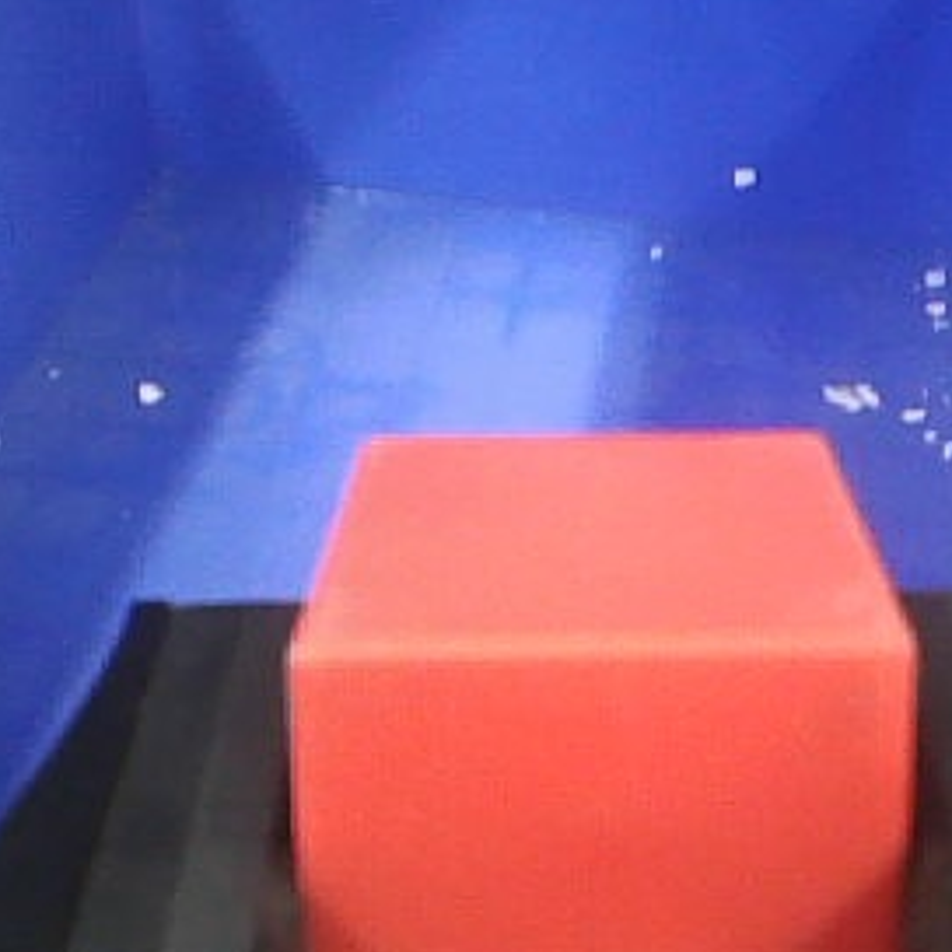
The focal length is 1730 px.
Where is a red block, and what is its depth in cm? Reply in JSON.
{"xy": [607, 670], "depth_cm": 9.2}
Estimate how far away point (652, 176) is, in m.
0.64
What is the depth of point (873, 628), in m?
0.09
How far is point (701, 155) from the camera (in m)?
0.63
